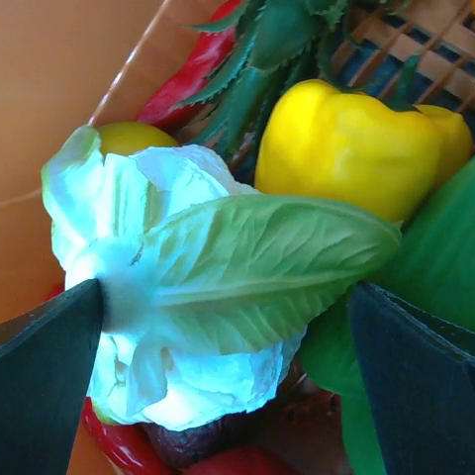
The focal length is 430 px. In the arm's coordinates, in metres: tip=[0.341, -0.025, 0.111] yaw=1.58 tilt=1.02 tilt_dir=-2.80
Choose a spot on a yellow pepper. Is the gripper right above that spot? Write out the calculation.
Yellow pepper: pixel (355, 152)
Where the gripper would land: (224, 286)
Offset right in the image ≈ 0.043 m
Offset up in the image ≈ 0.046 m
Image right, in the arm's axes = (cos(yaw), sin(yaw)) = (cos(1.58), sin(1.58)) = (-0.009, 1.000)
Image up, in the arm's axes = (-sin(yaw), cos(yaw)) = (-1.000, -0.009)
Move = offset right * image right + offset up * image up = 0.043 * (-0.009, 1.000) + 0.046 * (-1.000, -0.009) = (-0.046, 0.043) m
Goal = tip + move = (0.341, -0.025) + (-0.046, 0.043) = (0.295, 0.018) m
Distance to move = sqrt((-0.046)^2 + 0.043^2) = 0.063 m
Lined up (within 0.02 m)? 0.063 >= 0.02, so no
